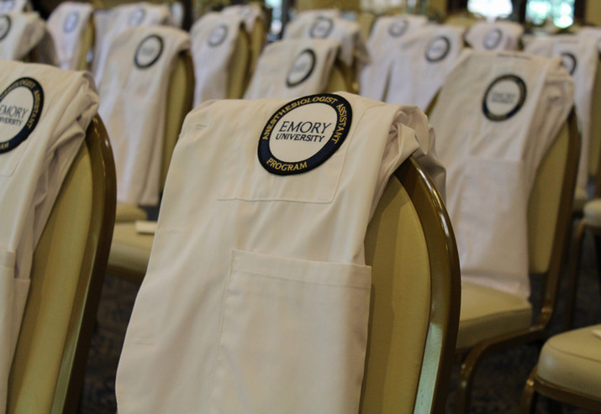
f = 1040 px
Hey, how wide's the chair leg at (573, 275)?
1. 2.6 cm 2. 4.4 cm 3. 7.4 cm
1.
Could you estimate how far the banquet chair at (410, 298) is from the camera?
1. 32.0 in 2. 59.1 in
2.
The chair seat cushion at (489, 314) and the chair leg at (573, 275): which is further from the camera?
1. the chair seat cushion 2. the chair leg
2.
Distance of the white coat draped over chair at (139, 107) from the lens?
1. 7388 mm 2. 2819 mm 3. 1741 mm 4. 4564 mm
2.
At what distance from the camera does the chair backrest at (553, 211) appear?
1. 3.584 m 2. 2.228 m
2.
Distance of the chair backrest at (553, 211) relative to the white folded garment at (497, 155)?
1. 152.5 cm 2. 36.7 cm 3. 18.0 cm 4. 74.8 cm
3.
